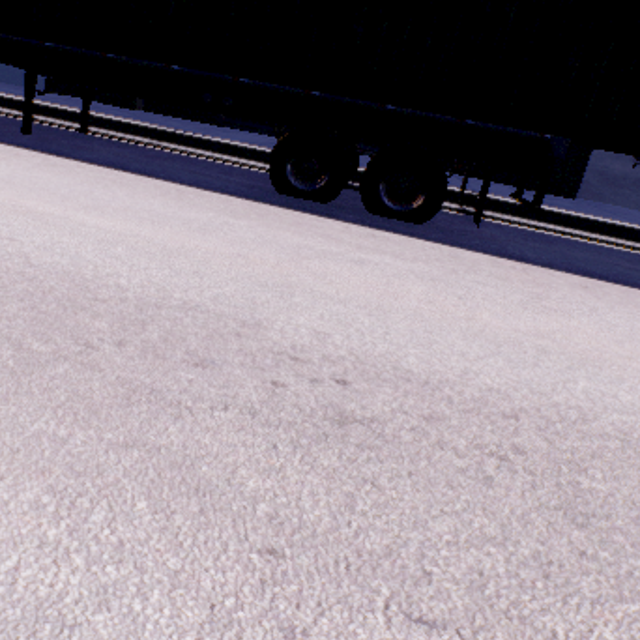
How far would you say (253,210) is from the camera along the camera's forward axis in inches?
219

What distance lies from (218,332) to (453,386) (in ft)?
3.31

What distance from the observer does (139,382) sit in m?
1.97

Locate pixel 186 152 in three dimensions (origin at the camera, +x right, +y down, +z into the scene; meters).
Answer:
(-2.14, -2.67, 9.09)

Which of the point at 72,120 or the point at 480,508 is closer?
the point at 480,508

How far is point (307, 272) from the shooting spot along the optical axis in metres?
3.85

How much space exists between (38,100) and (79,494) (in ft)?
36.7

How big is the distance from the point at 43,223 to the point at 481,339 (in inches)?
105

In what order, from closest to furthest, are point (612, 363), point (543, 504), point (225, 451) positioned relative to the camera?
point (225, 451) < point (543, 504) < point (612, 363)

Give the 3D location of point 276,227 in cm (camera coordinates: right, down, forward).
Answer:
(-40, -80, 502)

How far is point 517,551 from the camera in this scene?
168 cm

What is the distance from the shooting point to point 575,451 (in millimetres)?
2328

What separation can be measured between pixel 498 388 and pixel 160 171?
520cm

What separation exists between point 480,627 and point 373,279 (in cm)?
282

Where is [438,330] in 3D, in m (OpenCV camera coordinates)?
(0.60, 0.04, 3.32)

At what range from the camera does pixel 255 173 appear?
28.0 feet

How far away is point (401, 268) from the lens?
4567mm

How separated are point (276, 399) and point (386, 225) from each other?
4549 mm

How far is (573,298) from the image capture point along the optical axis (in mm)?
4895

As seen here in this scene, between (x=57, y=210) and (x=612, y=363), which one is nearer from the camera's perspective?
(x=612, y=363)

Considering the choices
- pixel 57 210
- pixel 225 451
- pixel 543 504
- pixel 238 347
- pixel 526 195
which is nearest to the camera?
pixel 225 451

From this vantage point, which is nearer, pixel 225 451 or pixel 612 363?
pixel 225 451

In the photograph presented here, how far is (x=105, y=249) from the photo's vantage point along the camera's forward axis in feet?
10.8
